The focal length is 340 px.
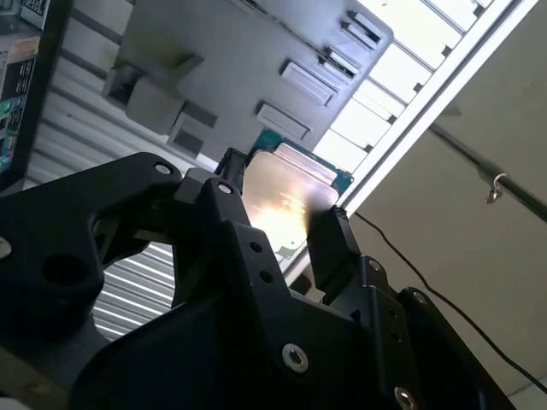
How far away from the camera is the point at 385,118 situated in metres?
0.367

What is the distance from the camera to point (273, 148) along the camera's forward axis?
0.133 m

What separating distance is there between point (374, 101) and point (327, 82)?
58 mm

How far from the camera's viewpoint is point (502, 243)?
4.890 feet

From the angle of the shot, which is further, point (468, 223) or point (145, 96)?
point (468, 223)

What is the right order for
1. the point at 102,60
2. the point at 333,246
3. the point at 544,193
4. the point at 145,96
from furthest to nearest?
the point at 544,193 > the point at 102,60 > the point at 145,96 > the point at 333,246

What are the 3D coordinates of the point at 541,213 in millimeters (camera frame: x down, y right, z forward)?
(13, 355, 442)

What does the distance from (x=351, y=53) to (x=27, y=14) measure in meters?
0.291

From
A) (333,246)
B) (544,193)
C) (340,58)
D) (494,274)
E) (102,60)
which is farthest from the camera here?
(494,274)

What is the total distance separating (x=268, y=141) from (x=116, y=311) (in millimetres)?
493

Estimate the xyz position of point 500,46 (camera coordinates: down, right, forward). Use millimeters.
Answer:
(-508, 732, 1076)

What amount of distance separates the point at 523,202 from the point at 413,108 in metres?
0.235

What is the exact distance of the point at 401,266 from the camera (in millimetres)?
1560

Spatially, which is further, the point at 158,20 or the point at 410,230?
the point at 410,230

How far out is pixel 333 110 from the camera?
351 mm

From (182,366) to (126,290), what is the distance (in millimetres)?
490

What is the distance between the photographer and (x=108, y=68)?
33.4 cm

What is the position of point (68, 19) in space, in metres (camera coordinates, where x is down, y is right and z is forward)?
(-0.170, -0.187, 0.306)

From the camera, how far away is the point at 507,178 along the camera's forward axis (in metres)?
0.486

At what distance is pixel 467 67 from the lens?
0.336 meters

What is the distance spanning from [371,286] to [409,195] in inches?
53.47

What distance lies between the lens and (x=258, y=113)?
0.343 m

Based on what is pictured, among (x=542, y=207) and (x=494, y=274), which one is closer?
(x=542, y=207)
